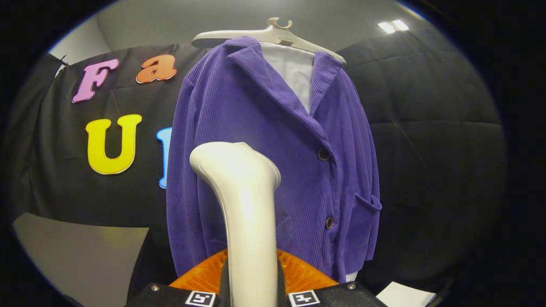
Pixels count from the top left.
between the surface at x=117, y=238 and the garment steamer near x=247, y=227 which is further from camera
the surface at x=117, y=238
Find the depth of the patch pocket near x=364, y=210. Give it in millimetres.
261mm
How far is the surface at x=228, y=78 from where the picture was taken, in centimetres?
23.0cm
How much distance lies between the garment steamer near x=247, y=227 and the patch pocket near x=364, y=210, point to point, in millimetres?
245mm
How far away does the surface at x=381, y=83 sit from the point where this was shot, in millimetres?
638mm
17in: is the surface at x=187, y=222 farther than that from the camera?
no
